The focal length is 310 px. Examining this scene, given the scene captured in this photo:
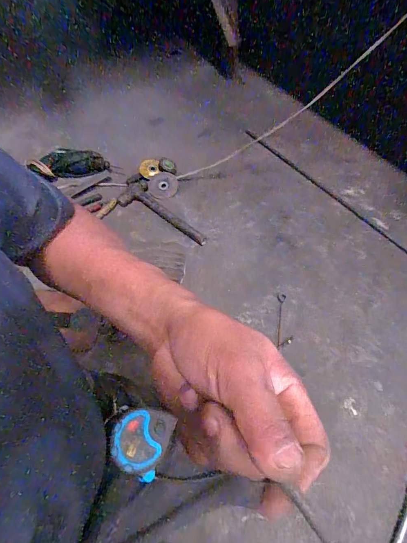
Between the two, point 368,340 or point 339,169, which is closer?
point 368,340

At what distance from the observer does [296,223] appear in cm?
91.3

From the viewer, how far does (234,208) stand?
965mm

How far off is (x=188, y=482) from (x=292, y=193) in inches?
32.45

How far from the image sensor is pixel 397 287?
772 mm

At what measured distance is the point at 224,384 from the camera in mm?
179

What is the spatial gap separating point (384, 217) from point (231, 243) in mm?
456

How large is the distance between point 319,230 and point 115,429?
2.423 feet

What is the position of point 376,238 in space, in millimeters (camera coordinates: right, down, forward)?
(493, -93, 841)

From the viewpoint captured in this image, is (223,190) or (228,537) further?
(223,190)

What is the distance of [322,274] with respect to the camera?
826 mm

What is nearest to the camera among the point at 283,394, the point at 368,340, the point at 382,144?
the point at 283,394

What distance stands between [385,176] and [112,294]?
2.910 feet

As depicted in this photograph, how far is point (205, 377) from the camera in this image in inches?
7.31

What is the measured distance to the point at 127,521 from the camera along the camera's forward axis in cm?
36.8

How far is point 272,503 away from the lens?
567 millimetres

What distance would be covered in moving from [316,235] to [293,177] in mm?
245

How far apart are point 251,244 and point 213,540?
0.682m

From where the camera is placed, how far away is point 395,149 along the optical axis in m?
0.797

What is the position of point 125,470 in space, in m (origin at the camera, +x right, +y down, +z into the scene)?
(-0.092, 0.238, 0.383)

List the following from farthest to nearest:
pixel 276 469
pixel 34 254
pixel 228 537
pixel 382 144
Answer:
pixel 382 144 → pixel 228 537 → pixel 34 254 → pixel 276 469

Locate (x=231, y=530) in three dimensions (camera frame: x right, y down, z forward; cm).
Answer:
(5.4, 47.2, 55.8)

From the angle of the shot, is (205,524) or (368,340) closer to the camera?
(205,524)
